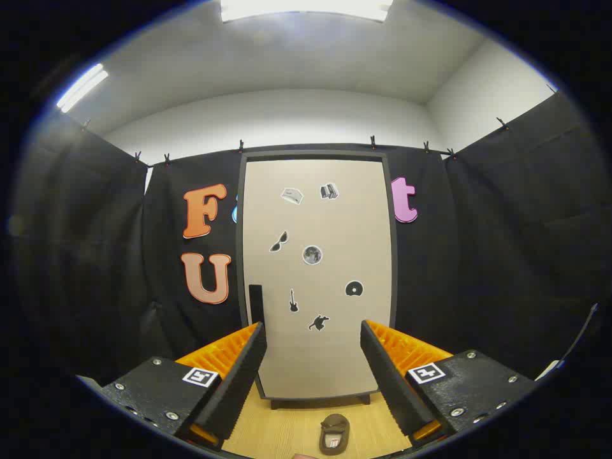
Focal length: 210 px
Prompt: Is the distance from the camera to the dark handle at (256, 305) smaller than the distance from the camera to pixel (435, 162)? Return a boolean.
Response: True

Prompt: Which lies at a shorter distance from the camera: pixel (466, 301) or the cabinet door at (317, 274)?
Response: cabinet door at (317, 274)

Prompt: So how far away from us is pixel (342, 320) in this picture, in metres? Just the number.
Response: 0.442

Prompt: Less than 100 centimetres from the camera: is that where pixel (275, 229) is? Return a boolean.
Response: True

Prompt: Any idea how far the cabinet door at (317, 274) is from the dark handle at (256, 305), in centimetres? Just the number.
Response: 16.3

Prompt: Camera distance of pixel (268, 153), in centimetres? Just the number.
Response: 50.9

